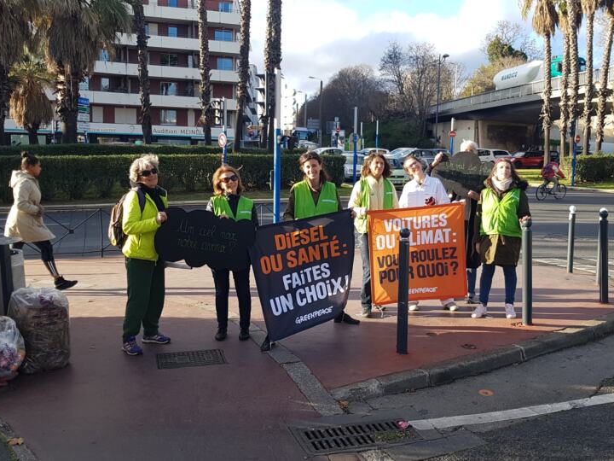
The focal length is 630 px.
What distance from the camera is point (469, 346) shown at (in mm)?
6042

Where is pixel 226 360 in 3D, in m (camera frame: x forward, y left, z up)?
(5.72, 0.72, -1.17)

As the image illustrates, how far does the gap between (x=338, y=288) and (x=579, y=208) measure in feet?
59.4

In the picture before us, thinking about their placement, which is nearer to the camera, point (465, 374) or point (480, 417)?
point (480, 417)

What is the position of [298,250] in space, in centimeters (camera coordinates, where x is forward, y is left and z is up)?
(609, 8, -19)

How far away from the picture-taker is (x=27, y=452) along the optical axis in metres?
3.99

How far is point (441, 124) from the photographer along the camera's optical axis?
66330 millimetres

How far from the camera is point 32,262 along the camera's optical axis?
11651 millimetres

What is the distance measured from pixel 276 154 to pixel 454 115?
56248mm

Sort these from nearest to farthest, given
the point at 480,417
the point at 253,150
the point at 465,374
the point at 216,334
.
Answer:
the point at 480,417 < the point at 465,374 < the point at 216,334 < the point at 253,150

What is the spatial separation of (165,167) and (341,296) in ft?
60.8

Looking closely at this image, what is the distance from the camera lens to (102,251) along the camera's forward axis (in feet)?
40.9

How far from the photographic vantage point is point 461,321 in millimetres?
7002

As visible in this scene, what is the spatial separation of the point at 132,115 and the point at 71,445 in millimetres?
64464

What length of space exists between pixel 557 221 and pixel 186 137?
5269cm

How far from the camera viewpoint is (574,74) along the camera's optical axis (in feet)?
116

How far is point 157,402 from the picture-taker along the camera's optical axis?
4.77 m

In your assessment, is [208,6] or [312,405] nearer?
[312,405]

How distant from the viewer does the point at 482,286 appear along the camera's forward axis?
7195 millimetres

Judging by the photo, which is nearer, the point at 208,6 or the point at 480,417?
the point at 480,417

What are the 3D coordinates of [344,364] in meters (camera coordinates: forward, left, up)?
(5.60, -0.33, -1.19)

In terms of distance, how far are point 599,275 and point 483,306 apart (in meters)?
1.88

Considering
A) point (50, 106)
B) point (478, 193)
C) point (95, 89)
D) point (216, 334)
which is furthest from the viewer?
point (95, 89)
